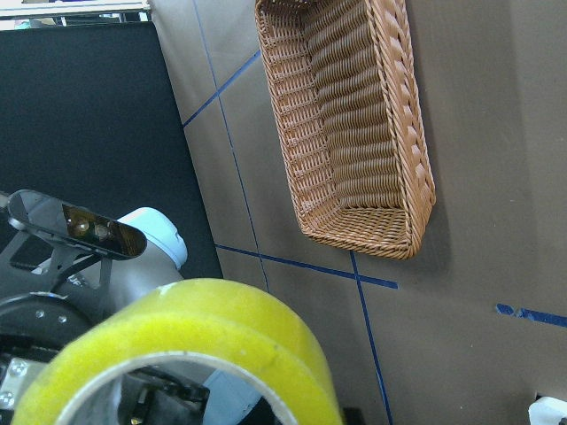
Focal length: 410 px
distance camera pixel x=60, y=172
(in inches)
47.9
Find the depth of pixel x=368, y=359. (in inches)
26.7
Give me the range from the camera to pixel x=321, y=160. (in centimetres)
60.1
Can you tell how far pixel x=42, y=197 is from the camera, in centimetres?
27.4
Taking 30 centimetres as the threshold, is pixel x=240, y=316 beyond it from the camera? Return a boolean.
False
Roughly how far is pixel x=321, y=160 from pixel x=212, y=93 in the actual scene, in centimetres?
51.2
